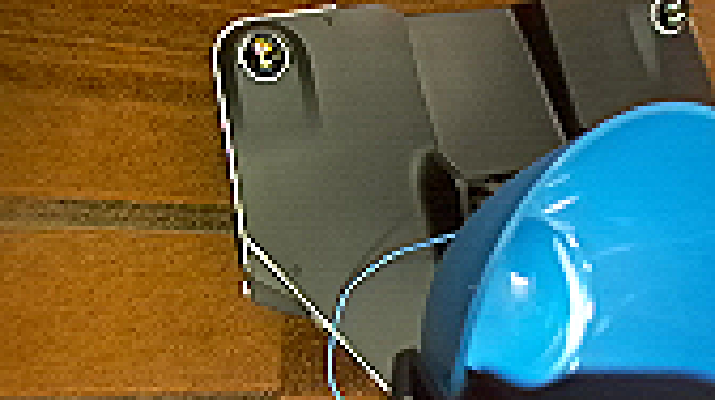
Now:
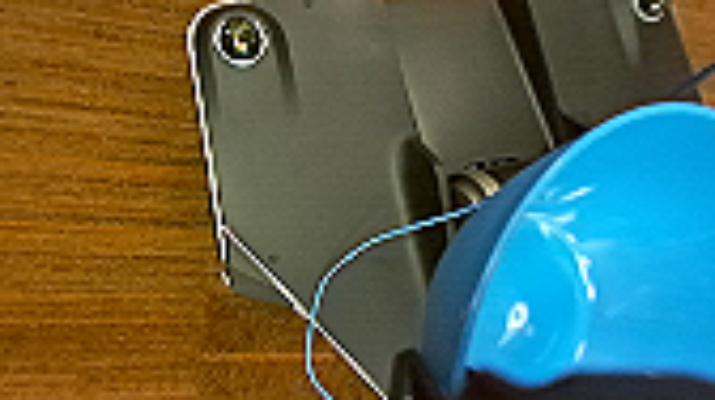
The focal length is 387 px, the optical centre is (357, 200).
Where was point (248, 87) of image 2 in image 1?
[272, 102]
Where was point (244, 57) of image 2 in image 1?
[268, 74]
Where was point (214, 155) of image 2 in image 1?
[238, 168]
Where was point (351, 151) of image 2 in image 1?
[371, 163]
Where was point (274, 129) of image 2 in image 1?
[296, 143]
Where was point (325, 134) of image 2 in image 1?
[346, 147]
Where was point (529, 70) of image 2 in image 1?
[546, 79]
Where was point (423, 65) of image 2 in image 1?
[441, 77]
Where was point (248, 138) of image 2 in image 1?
[271, 151]
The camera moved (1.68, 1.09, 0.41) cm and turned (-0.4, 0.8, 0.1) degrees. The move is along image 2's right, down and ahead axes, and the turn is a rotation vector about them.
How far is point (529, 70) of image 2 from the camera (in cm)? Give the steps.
Match in image 1: (546, 79)
Lens distortion: small
Without the rotation = (546, 79) rotated by (0.4, -0.8, -0.1) degrees = (540, 77)
Disparity in x = 540 − 529 = 11 px
Pixels from centre = 540 − 357 = 183 px
Depth = (focal length × move right − pixels from centre × move ahead) / disparity = (387 × 1.68 − 183 × 0.41) / 11 = (650.16 − 75.03) / 11 = 575.13 / 11 = 52.3 cm
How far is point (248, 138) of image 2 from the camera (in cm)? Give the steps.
Match in image 1: (271, 151)
Lens distortion: small
Without the rotation = (271, 151) rotated by (0.4, -0.8, -0.1) degrees = (265, 148)
Disparity in x = 265 − 248 = 17 px
Pixels from centre = 265 − 357 = -92 px
Depth = (focal length × move right − pixels from centre × move ahead) / disparity = (387 × 1.68 − (-92) × 0.41) / 17 = (650.16 − (-37.72)) / 17 = 687.88 / 17 = 40.5 cm
